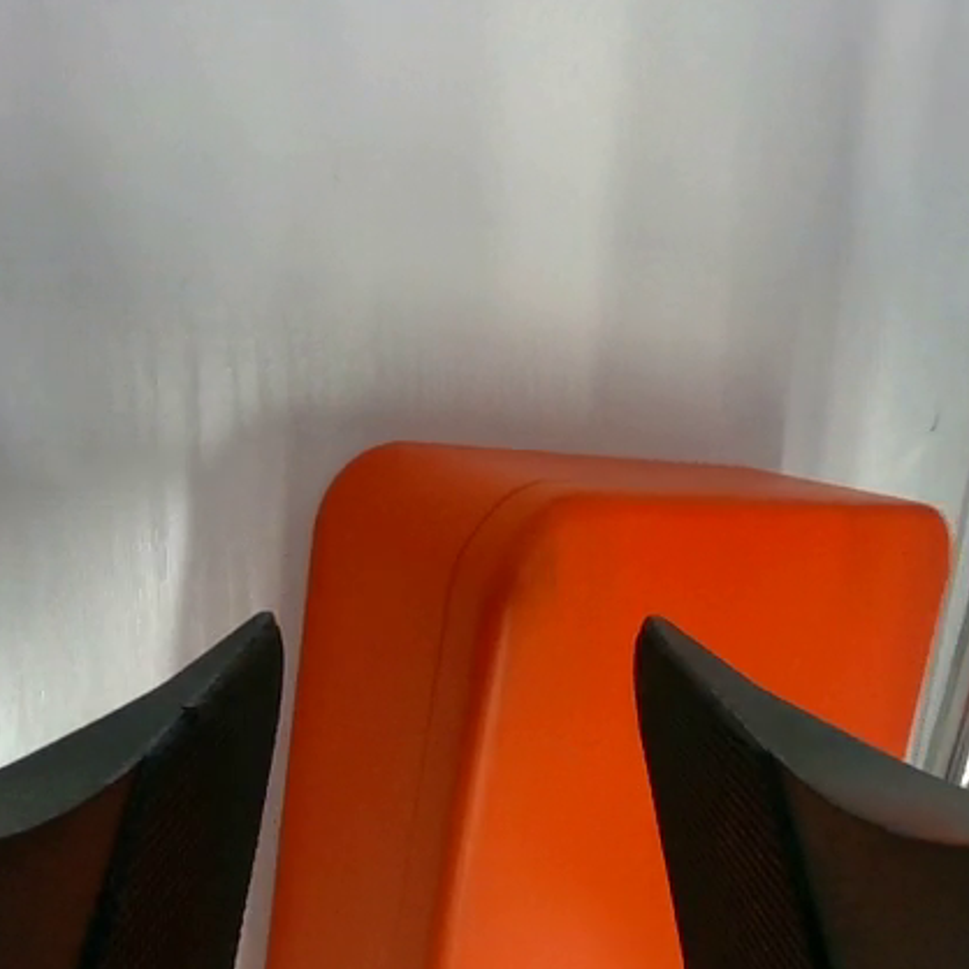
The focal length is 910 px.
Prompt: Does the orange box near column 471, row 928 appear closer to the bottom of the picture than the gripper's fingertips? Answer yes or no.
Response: Yes

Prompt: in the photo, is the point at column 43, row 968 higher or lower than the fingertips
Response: Lower

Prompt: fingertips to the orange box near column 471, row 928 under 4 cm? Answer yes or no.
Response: No

